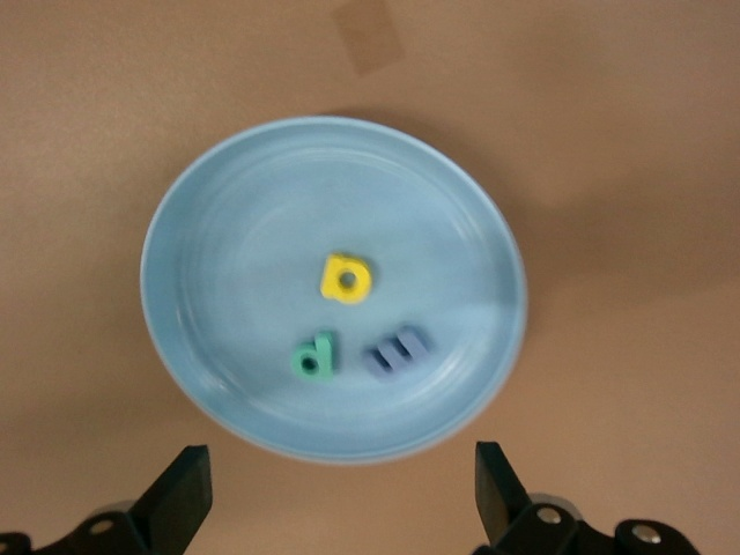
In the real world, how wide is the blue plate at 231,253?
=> about 19.5 centimetres
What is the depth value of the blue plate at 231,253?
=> about 24.3 centimetres
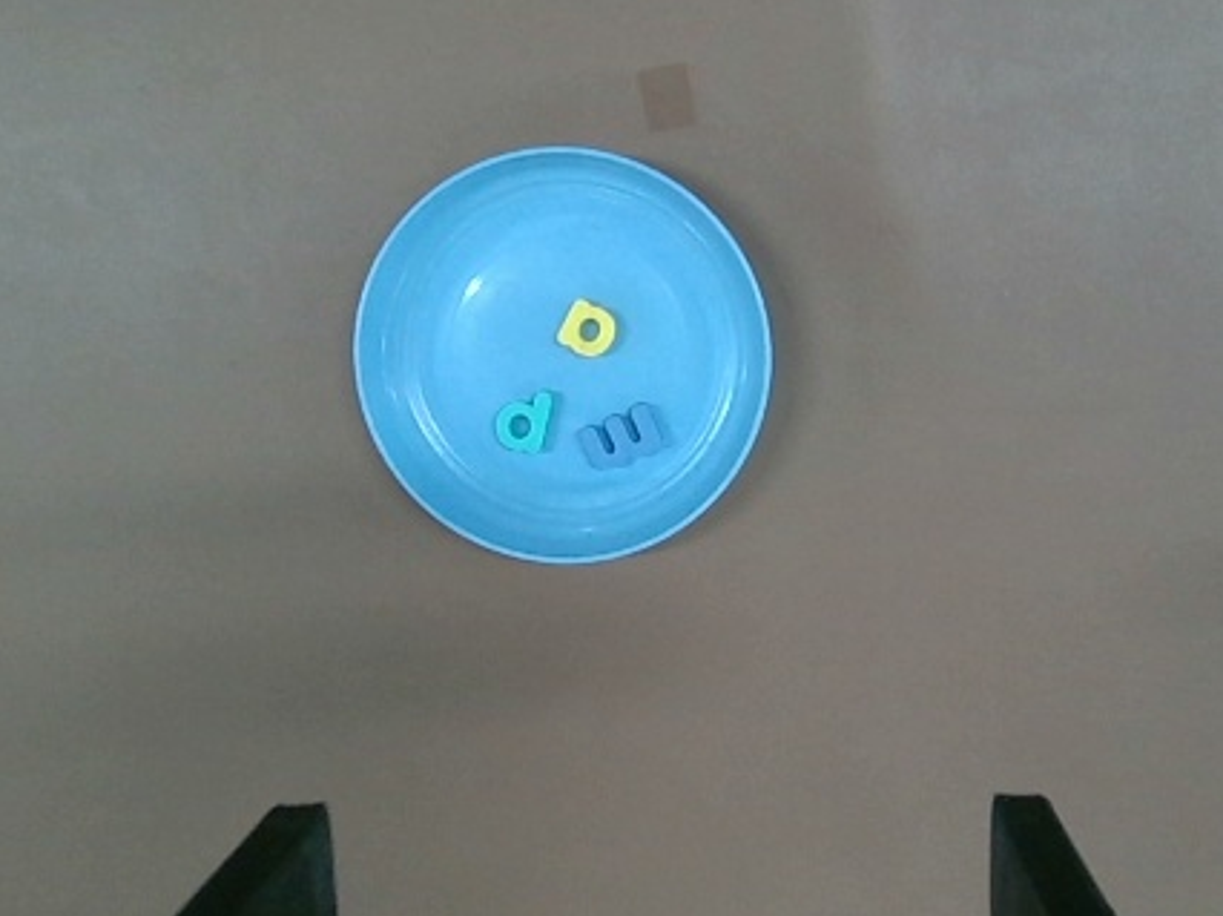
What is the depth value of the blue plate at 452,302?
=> about 54.4 centimetres
